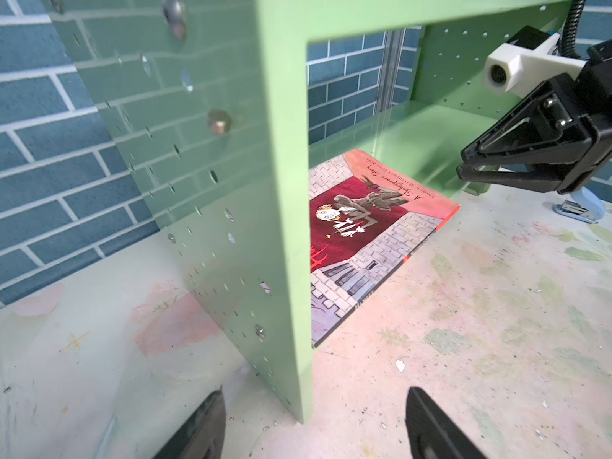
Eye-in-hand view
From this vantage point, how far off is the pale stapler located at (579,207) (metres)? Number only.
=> 0.438
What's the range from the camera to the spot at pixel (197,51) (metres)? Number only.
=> 0.071
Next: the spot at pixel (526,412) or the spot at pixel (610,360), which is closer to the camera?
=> spot at pixel (526,412)
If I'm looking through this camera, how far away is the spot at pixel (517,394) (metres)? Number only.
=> 0.241
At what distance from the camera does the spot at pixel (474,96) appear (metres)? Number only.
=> 0.451
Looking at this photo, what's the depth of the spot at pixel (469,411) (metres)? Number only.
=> 0.232
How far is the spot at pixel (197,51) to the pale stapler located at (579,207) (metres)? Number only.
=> 0.625
